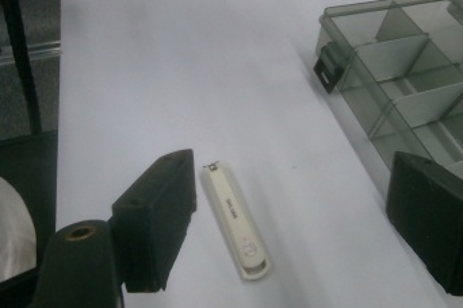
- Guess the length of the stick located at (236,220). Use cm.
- 7.0 cm
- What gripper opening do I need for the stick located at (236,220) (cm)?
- 1.7 cm
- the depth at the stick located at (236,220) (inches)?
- 6.4 in
